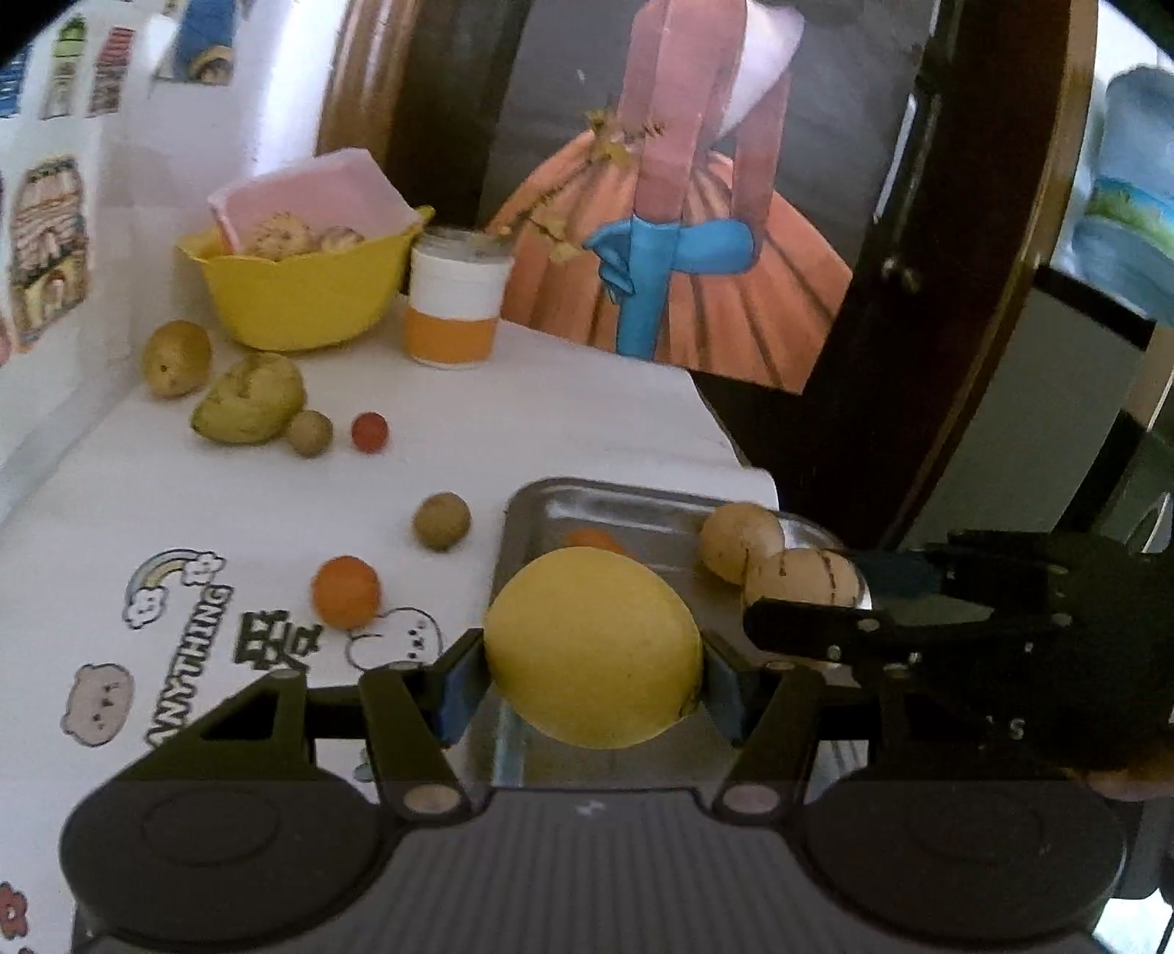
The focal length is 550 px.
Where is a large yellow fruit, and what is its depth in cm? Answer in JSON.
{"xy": [593, 647], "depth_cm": 12.0}
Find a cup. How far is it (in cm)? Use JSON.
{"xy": [458, 269], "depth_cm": 36.9}
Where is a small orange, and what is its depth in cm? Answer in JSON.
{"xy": [344, 591], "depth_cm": 19.2}
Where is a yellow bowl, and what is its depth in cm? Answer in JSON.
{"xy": [320, 299], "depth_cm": 33.8}
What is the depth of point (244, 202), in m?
0.291
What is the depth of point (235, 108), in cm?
30.3
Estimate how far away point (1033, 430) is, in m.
0.543
